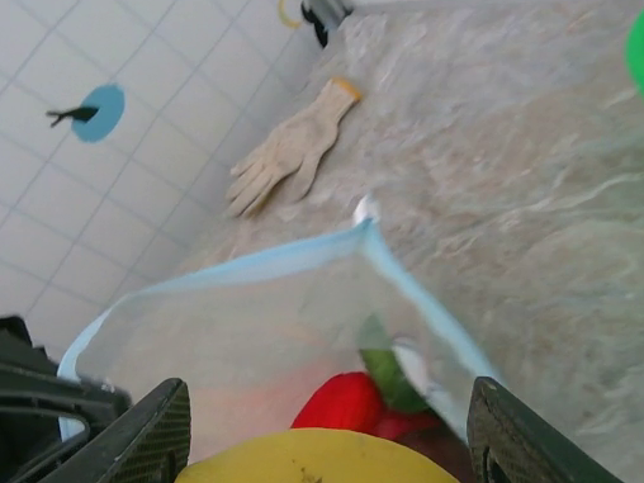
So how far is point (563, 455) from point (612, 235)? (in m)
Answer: 0.369m
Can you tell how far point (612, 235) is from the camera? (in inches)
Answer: 14.9in
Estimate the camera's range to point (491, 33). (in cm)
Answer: 56.2cm
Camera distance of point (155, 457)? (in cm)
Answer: 7.7cm
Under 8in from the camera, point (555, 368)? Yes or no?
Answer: no
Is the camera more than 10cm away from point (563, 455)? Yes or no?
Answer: no
